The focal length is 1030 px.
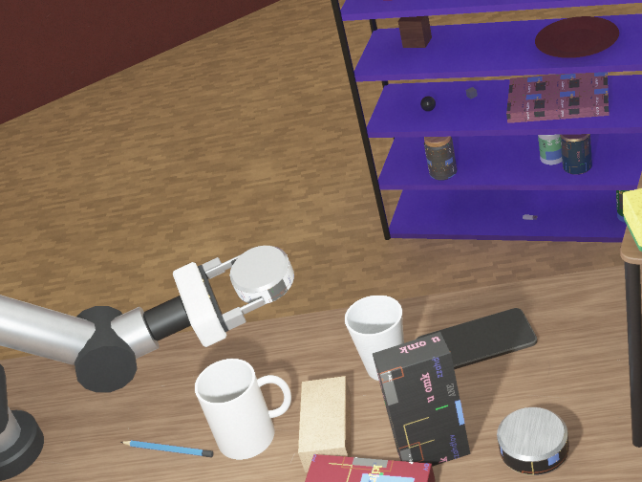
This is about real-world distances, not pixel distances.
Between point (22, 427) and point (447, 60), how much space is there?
1496 mm

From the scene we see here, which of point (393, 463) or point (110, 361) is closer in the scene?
point (393, 463)

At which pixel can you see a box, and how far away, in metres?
[422, 400], 1.230 metres

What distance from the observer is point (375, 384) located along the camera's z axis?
56.38 inches

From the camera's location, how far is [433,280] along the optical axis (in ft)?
9.002

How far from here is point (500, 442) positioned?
1.269 metres

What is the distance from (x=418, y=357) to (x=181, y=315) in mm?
368

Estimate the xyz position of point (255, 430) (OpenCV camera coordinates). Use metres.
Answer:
(-0.086, 0.249, 1.357)

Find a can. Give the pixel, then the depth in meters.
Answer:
(533, 441), 1.257 meters

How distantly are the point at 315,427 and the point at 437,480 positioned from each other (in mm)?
169

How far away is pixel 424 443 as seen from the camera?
4.182 feet

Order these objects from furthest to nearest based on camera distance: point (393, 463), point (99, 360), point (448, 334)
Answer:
point (448, 334) > point (99, 360) > point (393, 463)

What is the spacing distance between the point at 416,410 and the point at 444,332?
252 mm

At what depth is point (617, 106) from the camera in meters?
2.550

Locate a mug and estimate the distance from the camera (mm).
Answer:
[243,415], 1332 mm

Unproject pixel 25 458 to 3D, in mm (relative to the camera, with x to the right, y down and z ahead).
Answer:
(-412, 303, 1436)

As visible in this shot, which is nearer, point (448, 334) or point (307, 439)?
point (307, 439)

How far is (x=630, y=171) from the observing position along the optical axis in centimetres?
261.9

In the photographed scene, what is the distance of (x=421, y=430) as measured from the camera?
1260 mm

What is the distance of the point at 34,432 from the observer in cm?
145.5
